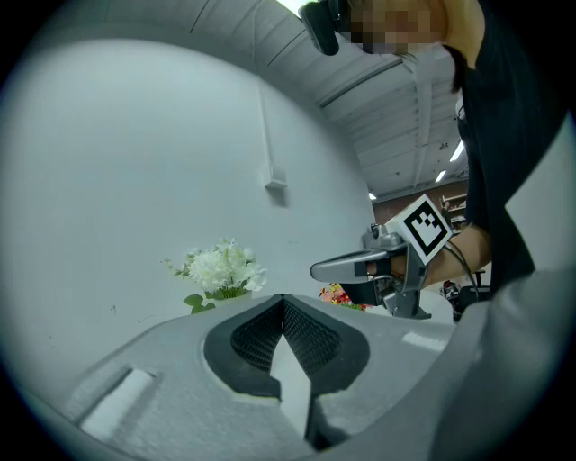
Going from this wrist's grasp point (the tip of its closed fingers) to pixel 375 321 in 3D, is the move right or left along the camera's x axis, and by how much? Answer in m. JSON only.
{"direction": "right", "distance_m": 0.040}

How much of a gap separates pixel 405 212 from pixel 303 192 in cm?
53.0

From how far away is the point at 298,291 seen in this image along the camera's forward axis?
49.5 centimetres

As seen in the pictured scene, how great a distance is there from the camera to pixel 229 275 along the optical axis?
186 millimetres

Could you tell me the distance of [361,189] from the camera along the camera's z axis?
1226mm

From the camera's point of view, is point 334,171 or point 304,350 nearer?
point 304,350

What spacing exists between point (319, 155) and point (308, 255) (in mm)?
655

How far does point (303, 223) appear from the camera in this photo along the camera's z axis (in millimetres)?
586

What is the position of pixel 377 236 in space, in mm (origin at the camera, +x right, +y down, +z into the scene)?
(133, 11, 187)

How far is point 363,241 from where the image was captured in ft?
3.28

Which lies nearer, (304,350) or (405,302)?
(304,350)

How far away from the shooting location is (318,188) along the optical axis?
0.72m

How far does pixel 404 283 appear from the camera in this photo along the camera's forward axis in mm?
123

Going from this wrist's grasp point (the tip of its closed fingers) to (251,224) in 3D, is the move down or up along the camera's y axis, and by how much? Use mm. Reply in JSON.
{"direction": "up", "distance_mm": 69}

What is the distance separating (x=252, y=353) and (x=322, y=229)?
2.090 feet

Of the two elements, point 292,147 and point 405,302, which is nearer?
point 405,302

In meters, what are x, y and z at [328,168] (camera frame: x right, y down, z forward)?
(0.262, -0.412, 0.858)

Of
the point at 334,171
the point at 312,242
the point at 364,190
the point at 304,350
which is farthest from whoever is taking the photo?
the point at 364,190

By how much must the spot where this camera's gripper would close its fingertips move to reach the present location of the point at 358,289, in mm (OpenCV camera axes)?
(95, 37, 73)

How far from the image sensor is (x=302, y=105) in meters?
0.86

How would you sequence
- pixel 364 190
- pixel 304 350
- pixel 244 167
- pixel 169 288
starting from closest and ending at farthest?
pixel 304 350 < pixel 169 288 < pixel 244 167 < pixel 364 190

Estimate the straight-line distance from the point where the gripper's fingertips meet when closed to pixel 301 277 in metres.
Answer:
0.43

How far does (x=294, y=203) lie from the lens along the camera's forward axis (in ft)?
1.87

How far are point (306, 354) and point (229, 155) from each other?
522 mm

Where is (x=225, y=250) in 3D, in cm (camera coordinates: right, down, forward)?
(-9.9, 3.3, 19.6)

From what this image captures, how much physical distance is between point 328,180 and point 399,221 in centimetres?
76.7

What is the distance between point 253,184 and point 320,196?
399 mm
